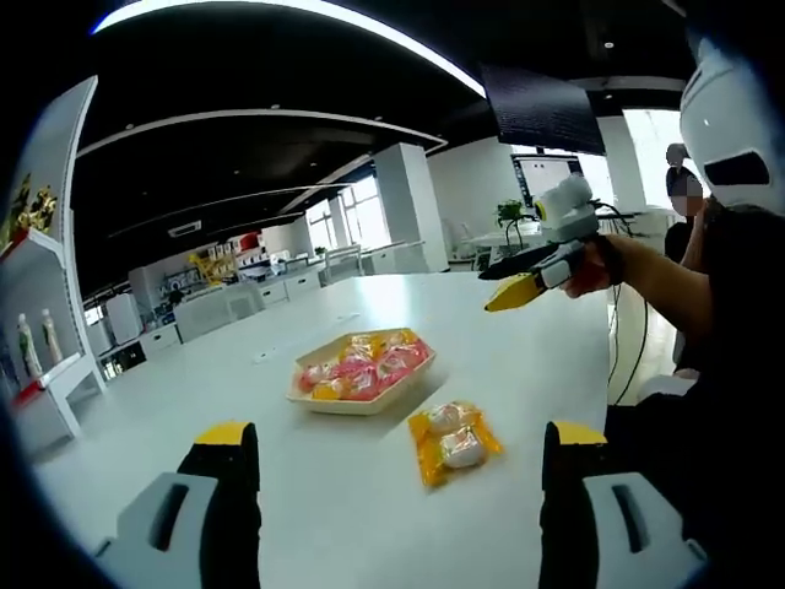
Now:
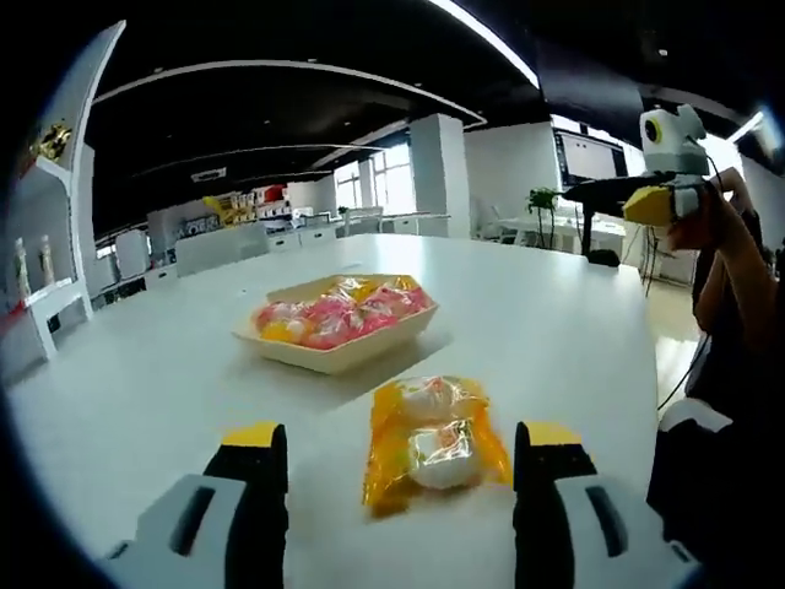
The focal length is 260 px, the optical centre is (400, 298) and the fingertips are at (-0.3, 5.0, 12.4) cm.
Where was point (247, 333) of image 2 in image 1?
[295, 395]
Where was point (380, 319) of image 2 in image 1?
[400, 371]
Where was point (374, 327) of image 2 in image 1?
[397, 377]
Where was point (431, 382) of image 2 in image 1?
[443, 407]
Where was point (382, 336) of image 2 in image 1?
[404, 383]
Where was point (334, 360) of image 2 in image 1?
[375, 405]
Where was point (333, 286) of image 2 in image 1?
[348, 345]
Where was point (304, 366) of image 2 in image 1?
[352, 413]
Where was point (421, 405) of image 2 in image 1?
[441, 423]
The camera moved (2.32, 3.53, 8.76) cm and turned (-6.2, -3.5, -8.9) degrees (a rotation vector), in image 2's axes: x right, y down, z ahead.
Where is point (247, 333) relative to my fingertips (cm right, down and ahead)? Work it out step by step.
Same point in image 1: (295, 395)
Lens distortion: too large to triangulate
Estimated depth ≈ 22.1 cm
Right of the camera ≈ -15.0 cm
Down from the camera ≈ 3.4 cm
Offset = (right, down, depth) - fingertips = (-15.0, 3.4, 22.1) - (-0.3, 5.0, 12.4) = (-14.7, -1.6, 9.7) cm
Would closing now pinch that exact spot? no
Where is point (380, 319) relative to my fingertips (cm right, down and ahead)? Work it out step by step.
Same point in image 1: (400, 371)
Lens distortion: small
Corrected for the turn = (400, 371) rotated by (6.2, 3.5, 8.9) degrees = (407, 342)
Disparity in x = 407 - 380 = 27 px
Pixels from centre = 407 - 400 = 7 px
Depth = (focal length × move right - pixels from centre × move ahead) / disparity = (260 × 2.32 - 7 × 8.76) / 27 = (603.2 - 61.32) / 27 = 541.88 / 27 = 20.1 cm
Right of the camera = (x - centre x) × depth / focal length = (380 - 400) × 20.1 / 260 = -1.5 cm
Down from the camera = (y - centre y) × depth / focal length = (319 - 298) × 20.1 / 260 = 1.6 cm
Offset = (right, down, depth) - fingertips = (-1.5, 1.6, 20.1) - (-0.3, 5.0, 12.4) = (-1.2, -3.4, 7.7) cm
Would closing now pinch that exact spot? no
